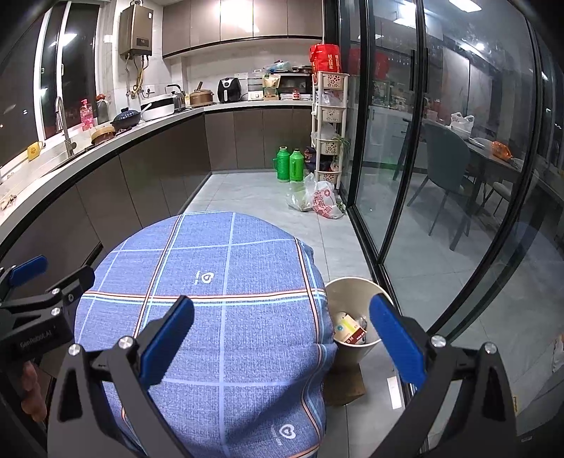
Compute the depth of the beige bin seen at (353, 283) in camera coordinates. I need it in centimetres. -> The distance from the camera to the beige bin seen at (353, 283) comes out to 53 cm.
How far off is the bare checked tablecloth seen at (217, 303) from whoever took this picture? I need it in centimetres. -> The estimated depth of the bare checked tablecloth seen at (217, 303) from the camera is 36 cm.
At what distance from the camera does the spot at pixel (185, 316) appear? I need it in centimetres. -> The spot at pixel (185, 316) appears at a camera distance of 10 cm.
For this photo, is the spot at pixel (219, 147) or the spot at pixel (320, 154) closer to the camera? -> Comparing the spot at pixel (219, 147) with the spot at pixel (320, 154), the nearer to the camera is the spot at pixel (320, 154).
Does the spot at pixel (365, 216) lie beyond 100 cm of the camera? Write 1 for yes and 0 for no. -> 1
distance from camera to the spot at pixel (214, 410)? I need it in centimetres. -> The camera sees the spot at pixel (214, 410) at a depth of 20 cm.
Is the separation between the spot at pixel (249, 160) and the camera under 400 cm? Write 1 for yes and 0 for no. -> 1
